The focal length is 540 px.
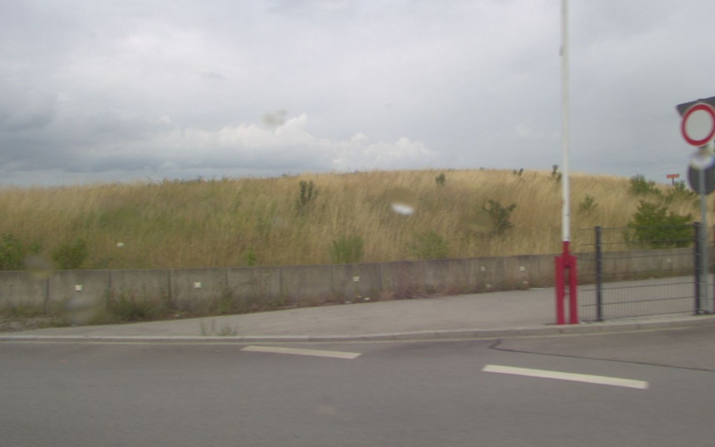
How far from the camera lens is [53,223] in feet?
50.4

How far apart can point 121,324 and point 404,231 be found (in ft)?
31.0

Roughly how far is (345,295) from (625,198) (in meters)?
19.9

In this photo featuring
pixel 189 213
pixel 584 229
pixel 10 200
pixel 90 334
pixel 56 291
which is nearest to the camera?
pixel 90 334

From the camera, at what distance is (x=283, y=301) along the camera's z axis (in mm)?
10402

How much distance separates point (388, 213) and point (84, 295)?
32.6ft

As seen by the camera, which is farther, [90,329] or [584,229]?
[584,229]

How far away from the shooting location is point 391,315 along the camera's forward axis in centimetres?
870

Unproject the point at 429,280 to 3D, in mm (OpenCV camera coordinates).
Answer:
(1570, 1185, 11636)

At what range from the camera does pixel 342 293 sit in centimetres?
1074

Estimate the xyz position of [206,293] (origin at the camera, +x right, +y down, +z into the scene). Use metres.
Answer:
(-2.80, 1.27, 10.52)

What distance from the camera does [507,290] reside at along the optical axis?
1159cm

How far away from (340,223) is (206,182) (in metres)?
9.47

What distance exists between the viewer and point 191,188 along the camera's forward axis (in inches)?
800

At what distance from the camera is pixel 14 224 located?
14759 mm

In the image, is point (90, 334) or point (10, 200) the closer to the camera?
point (90, 334)

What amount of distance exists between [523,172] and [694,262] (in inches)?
768

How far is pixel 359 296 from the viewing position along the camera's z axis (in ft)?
35.2

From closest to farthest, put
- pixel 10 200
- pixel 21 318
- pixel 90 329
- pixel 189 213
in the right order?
pixel 90 329, pixel 21 318, pixel 189 213, pixel 10 200

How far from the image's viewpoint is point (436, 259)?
38.4 ft

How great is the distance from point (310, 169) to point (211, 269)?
42.5ft

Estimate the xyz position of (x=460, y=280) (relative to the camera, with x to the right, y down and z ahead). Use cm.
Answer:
(222, 119, 1159)

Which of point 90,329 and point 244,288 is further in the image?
point 244,288
